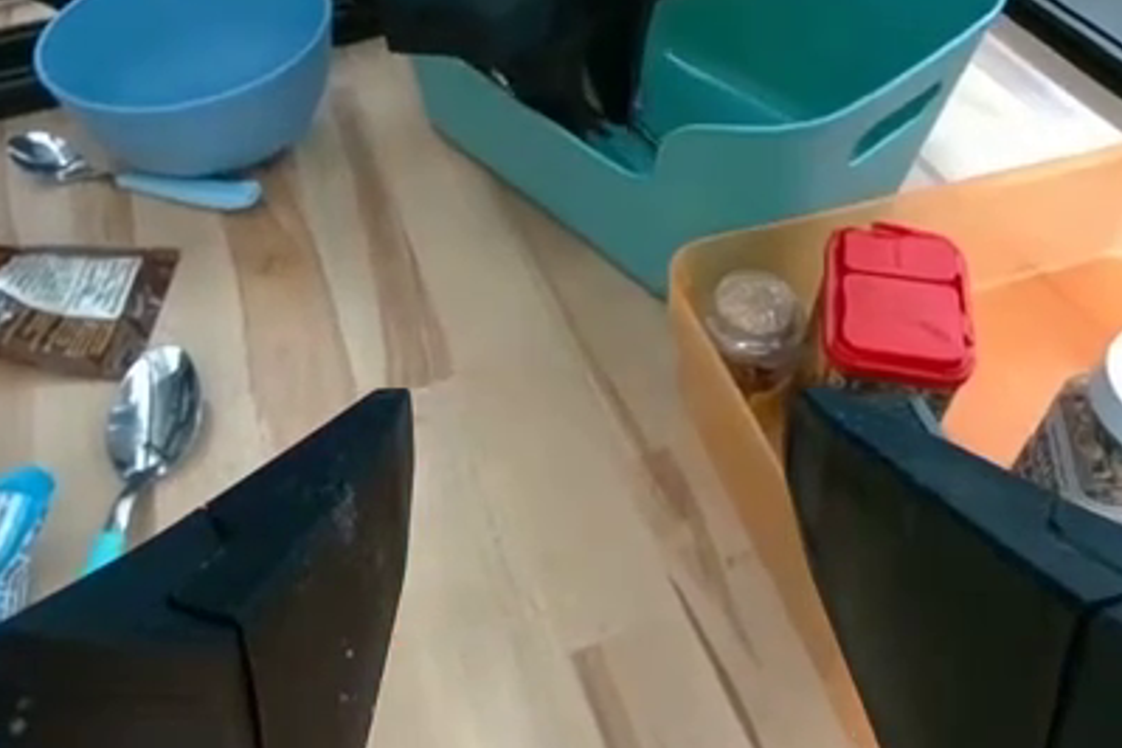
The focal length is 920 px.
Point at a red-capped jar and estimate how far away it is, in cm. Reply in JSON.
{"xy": [890, 313], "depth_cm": 30.2}
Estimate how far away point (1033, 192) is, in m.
0.38
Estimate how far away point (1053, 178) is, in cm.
38.0
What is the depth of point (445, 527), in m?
0.35
